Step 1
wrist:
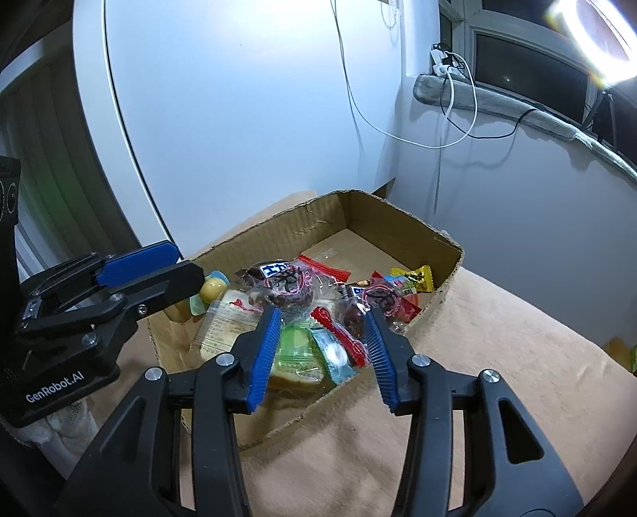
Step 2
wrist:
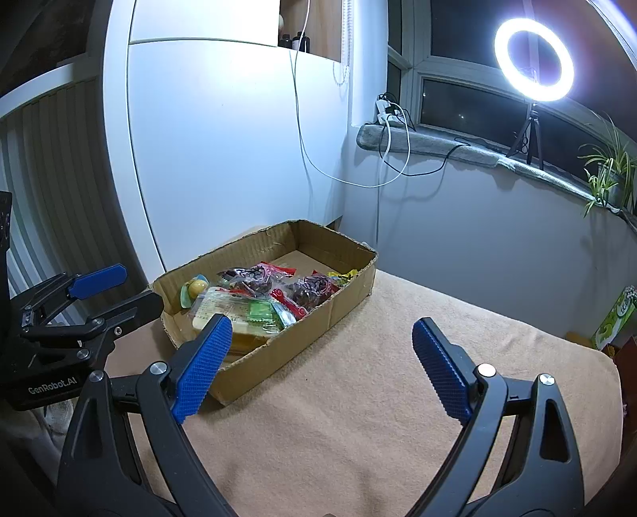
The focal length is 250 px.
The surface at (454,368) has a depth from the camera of 7.0 centimeters.
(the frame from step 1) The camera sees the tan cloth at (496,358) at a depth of 17.3 centimeters.
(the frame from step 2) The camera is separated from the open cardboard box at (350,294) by 27.8 centimeters.
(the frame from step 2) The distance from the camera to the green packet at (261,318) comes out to 23.3 centimeters.
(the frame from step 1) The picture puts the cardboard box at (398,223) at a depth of 25.2 centimeters.
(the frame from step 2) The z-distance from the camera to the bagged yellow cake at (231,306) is 25.1 centimeters.
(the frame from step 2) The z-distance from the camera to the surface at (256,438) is 16.7 centimeters.
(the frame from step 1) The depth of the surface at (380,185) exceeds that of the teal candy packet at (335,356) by 50.1 centimeters.
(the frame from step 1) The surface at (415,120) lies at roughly 55.2 centimeters from the camera.
